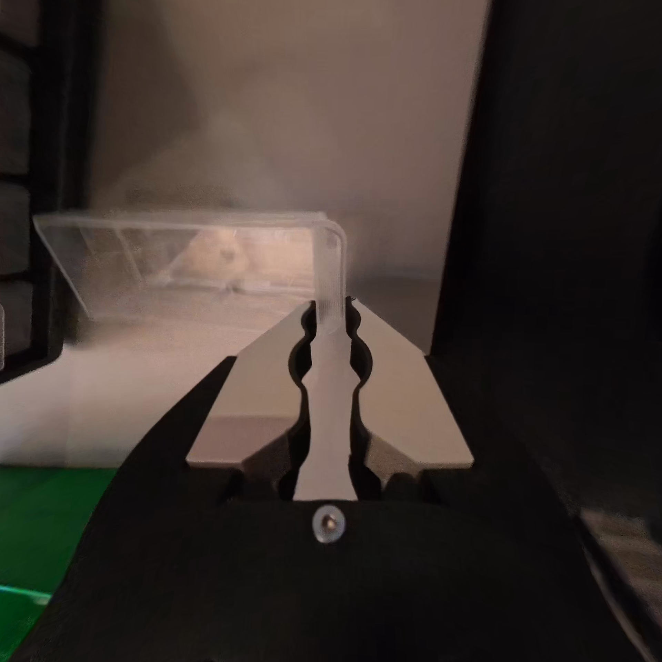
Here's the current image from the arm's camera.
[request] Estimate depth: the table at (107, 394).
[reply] 23.8 cm.
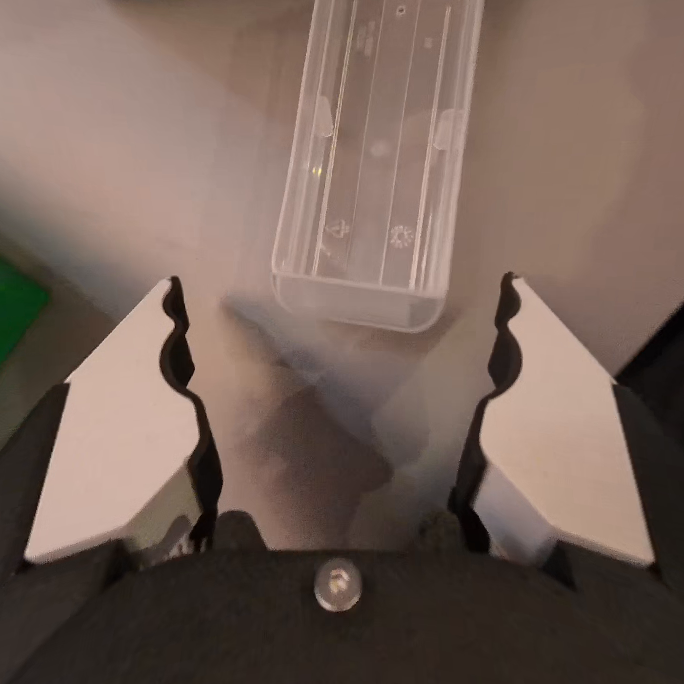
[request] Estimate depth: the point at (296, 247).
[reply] 15.8 cm.
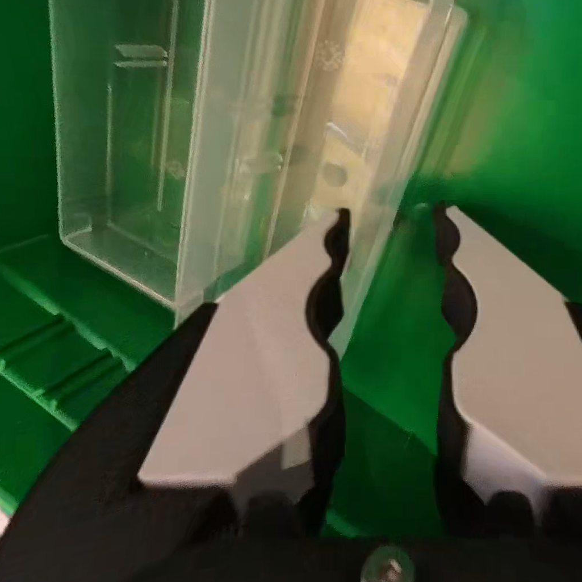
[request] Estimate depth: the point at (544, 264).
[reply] 13.6 cm.
